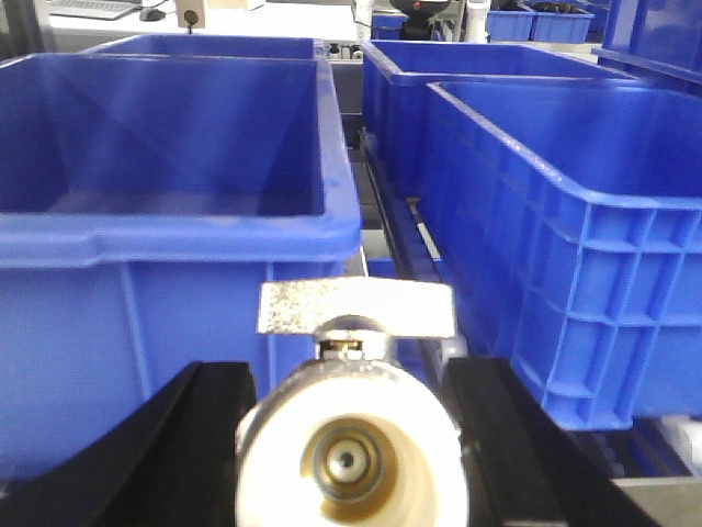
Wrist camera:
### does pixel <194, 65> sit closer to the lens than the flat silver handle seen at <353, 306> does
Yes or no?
No.

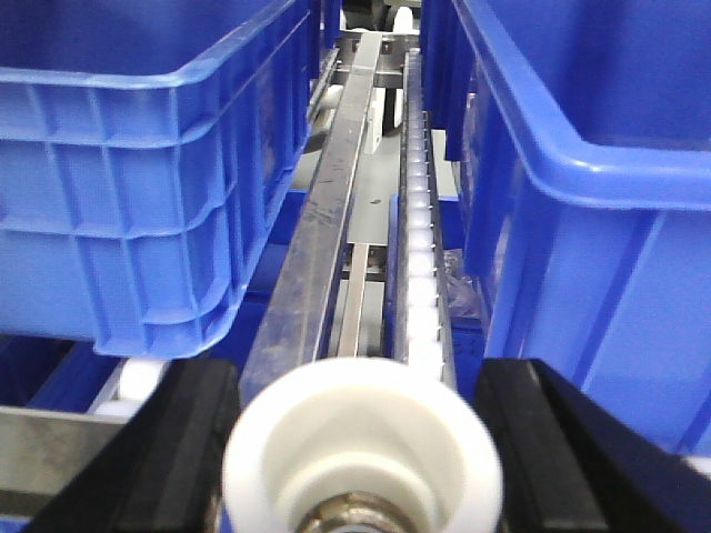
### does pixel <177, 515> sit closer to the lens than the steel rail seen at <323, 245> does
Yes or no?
Yes.

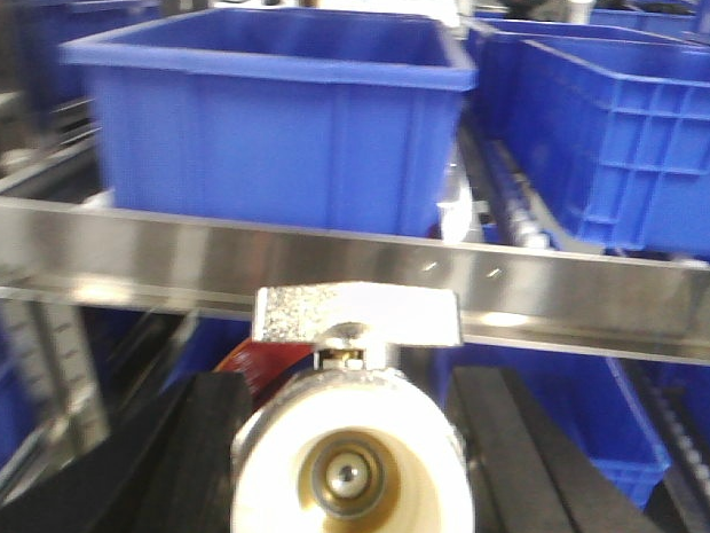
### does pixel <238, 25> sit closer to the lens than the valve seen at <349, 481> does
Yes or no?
No.

